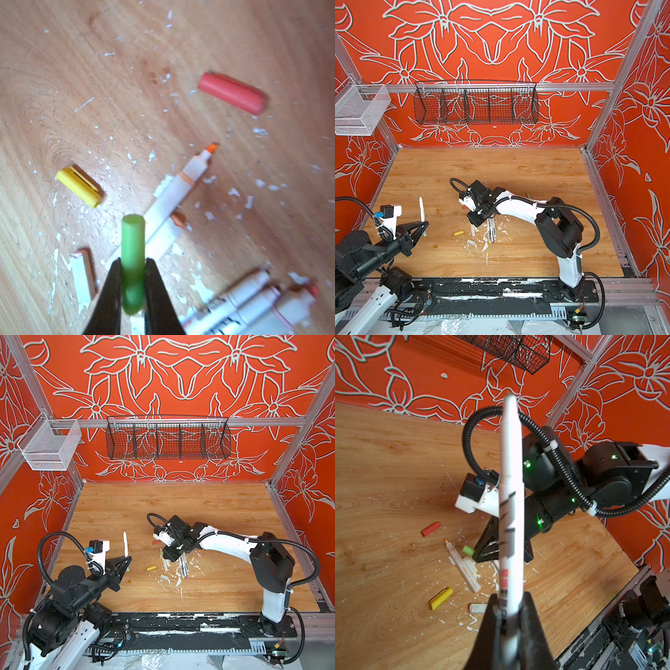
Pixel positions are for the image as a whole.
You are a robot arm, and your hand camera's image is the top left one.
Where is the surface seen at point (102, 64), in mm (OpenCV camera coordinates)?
(-55, -80, 147)

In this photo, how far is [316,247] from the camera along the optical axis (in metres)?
0.140

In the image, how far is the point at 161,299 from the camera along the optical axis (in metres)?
0.069

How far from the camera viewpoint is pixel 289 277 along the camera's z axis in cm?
14.3

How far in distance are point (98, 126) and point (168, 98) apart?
0.061 metres

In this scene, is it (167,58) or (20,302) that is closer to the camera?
(167,58)

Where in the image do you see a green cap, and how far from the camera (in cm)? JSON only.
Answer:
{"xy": [133, 237], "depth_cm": 8.2}

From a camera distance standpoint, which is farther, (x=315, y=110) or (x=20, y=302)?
(x=20, y=302)

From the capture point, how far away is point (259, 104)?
129 mm

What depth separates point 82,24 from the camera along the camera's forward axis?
0.481 ft

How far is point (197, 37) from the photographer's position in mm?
140

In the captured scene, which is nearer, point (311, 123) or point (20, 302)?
point (311, 123)

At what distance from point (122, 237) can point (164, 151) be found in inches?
3.01

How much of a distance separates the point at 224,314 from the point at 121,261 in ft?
0.311

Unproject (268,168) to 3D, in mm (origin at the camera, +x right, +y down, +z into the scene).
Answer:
(65, 0, 140)

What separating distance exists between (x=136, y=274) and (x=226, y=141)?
3.97 inches

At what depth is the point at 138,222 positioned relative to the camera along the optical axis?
0.083 meters

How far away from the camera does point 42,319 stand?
164mm
